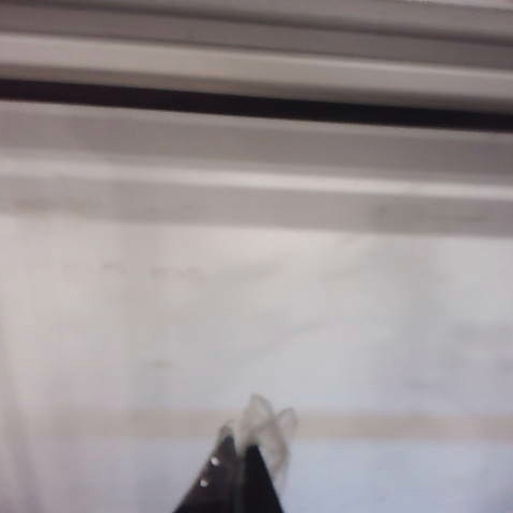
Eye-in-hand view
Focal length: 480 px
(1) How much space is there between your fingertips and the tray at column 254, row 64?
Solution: 8 in
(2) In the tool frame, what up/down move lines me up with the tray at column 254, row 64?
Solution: up: 2 in
